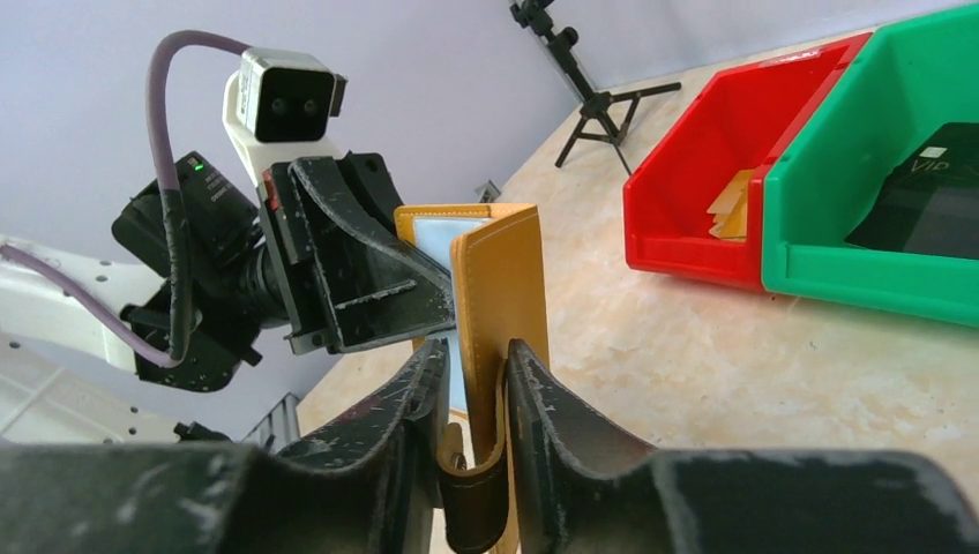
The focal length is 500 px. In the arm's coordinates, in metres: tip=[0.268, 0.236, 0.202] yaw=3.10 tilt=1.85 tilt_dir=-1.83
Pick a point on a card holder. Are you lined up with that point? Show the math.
Card holder: at (494, 259)
Spot straight below the gripper: below the image
Offset right in the image: about 0.021 m
Offset up in the image: about 0.005 m
Image right, in the arm's axes = (cos(yaw), sin(yaw)) = (cos(3.10), sin(3.10)) = (-0.999, 0.042)
Image up, in the arm's axes = (-sin(yaw), cos(yaw)) = (-0.042, -0.999)
Move = offset right * image right + offset up * image up = 0.021 * (-0.999, 0.042) + 0.005 * (-0.042, -0.999) = (-0.021, -0.004) m
Target = tip + move = (0.268, 0.236) + (-0.021, -0.004) = (0.247, 0.232) m
Distance to move = sqrt((-0.021)^2 + (-0.004)^2) = 0.021 m
Lined up (within 0.02 m)? 0.021 >= 0.02, so no
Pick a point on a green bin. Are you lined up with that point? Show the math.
Green bin: at (905, 89)
Spot straight below the gripper: below the image
Offset right in the image: about 0.245 m
Offset up in the image: about 0.219 m
Image right, in the arm's axes = (cos(yaw), sin(yaw)) = (cos(3.10), sin(3.10)) = (-0.999, 0.042)
Image up, in the arm's axes = (-sin(yaw), cos(yaw)) = (-0.042, -0.999)
Move = offset right * image right + offset up * image up = 0.245 * (-0.999, 0.042) + 0.219 * (-0.042, -0.999) = (-0.254, -0.208) m
Target = tip + move = (0.268, 0.236) + (-0.254, -0.208) = (0.014, 0.028) m
Distance to move = sqrt((-0.254)^2 + (-0.208)^2) = 0.328 m
Lined up (within 0.02 m)? 0.328 >= 0.02, so no
